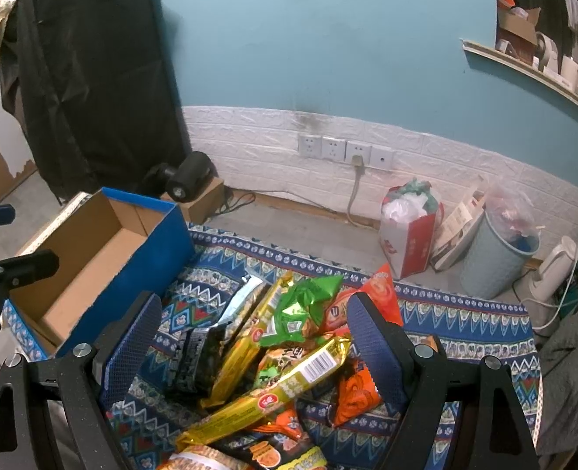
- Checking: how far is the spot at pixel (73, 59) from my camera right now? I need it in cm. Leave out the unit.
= 45.7
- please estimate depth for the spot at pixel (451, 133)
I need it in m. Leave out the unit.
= 0.680
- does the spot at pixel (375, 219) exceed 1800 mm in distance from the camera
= No
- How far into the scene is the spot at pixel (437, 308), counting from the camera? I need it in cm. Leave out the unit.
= 36.1
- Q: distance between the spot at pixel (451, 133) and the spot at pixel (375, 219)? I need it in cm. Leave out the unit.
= 44.4
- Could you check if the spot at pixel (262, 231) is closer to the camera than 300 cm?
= Yes
